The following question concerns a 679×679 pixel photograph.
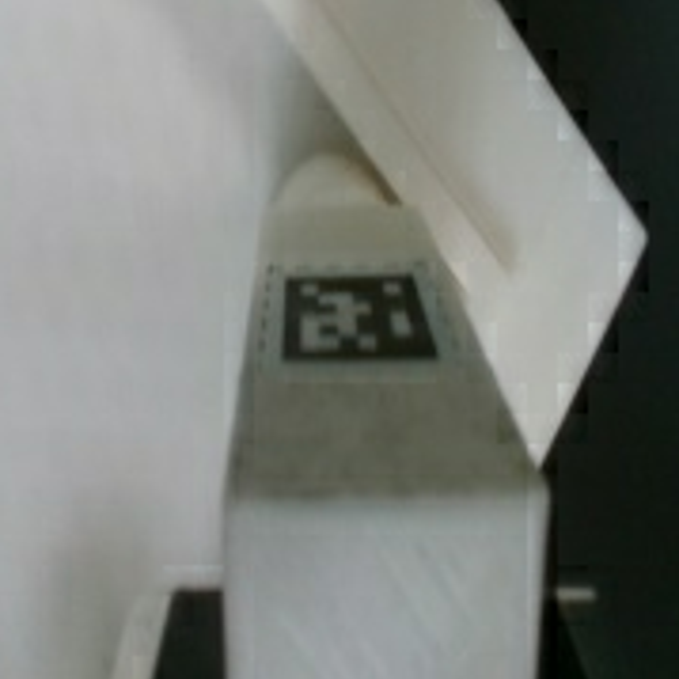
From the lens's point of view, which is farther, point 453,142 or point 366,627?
point 453,142

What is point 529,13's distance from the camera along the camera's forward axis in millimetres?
143

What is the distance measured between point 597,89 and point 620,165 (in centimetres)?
1.3

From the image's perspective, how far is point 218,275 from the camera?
0.144 metres

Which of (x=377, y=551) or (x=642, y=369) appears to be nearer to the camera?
(x=377, y=551)

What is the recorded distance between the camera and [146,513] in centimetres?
15.3

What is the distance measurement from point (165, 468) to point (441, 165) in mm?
82

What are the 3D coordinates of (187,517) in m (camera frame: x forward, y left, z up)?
(0.154, 0.039, -0.026)

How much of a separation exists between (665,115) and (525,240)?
56mm

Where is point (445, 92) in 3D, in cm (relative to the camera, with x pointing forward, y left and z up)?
(11.6, -2.1, 2.7)

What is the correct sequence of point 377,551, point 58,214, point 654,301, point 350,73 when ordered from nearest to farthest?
point 377,551 < point 350,73 < point 58,214 < point 654,301

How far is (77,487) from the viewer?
0.149 metres

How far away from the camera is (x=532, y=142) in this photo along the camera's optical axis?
0.390ft

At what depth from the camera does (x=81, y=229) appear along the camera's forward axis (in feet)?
0.455

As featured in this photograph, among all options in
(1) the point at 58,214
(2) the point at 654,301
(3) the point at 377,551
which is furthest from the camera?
(2) the point at 654,301

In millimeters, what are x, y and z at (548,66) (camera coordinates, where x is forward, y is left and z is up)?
(146, -50, 37)

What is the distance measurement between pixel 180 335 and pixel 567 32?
0.102 m

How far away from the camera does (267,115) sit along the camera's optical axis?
5.46 inches

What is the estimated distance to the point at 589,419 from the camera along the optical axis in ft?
0.536

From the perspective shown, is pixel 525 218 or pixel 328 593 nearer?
pixel 328 593

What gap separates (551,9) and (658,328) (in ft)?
0.186

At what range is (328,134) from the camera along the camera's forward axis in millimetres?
141
